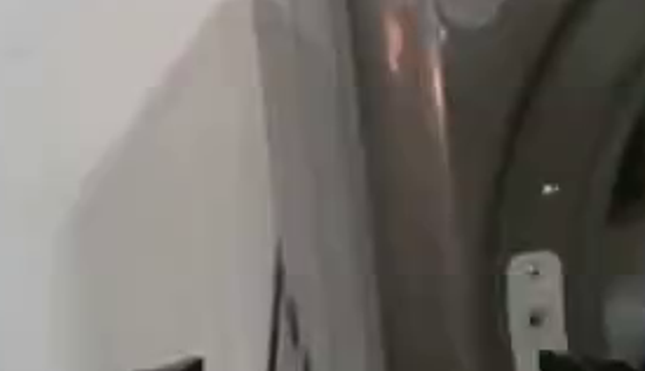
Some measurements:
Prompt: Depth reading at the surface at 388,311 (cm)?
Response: 43.9 cm

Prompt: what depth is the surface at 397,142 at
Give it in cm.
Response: 43.2 cm

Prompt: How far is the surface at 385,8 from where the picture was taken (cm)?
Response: 42.9 cm

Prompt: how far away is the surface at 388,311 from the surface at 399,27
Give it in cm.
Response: 15.9 cm

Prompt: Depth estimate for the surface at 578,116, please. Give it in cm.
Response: 44.6 cm

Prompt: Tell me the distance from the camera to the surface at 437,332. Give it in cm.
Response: 43.1 cm

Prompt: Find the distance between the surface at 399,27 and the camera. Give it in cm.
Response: 42.6 cm

